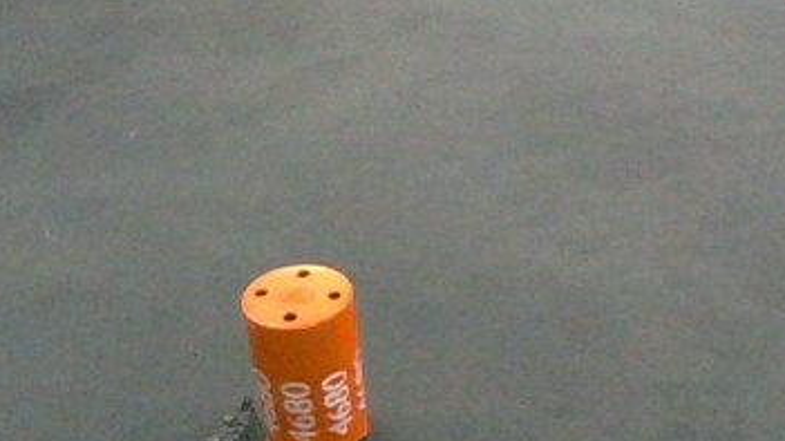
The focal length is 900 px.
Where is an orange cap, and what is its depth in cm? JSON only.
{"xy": [303, 368], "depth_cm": 36.0}
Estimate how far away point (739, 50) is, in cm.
91.2
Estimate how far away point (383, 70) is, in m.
0.837
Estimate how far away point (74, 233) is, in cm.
56.2
